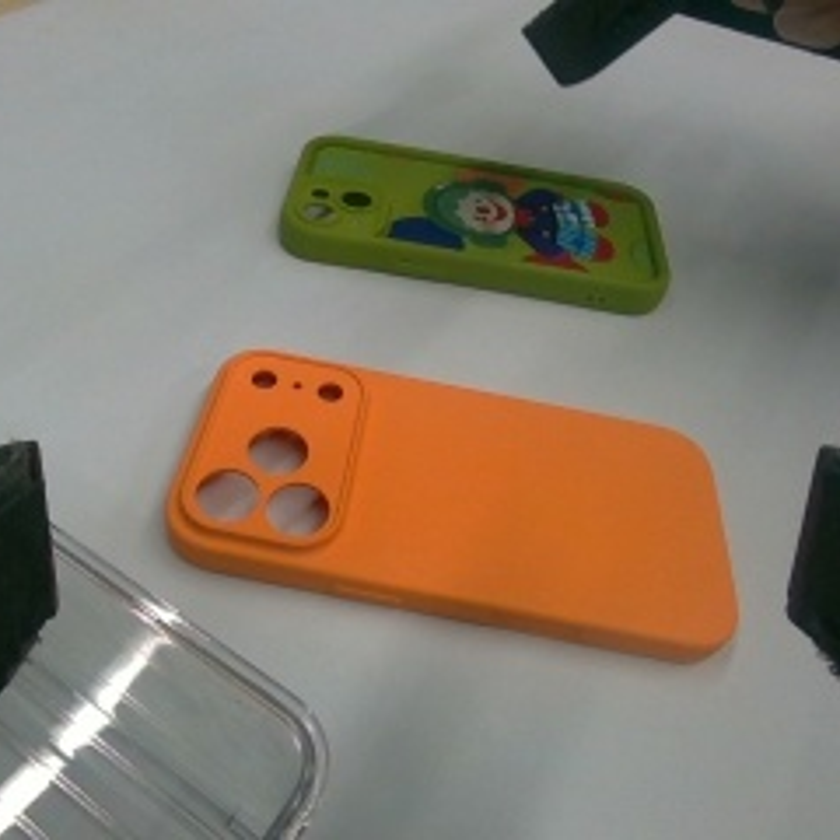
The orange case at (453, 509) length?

15.3 centimeters, roughly.

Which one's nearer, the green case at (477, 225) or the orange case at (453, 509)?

That would be the orange case.

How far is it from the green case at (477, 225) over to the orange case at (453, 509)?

14.0 centimeters or so.

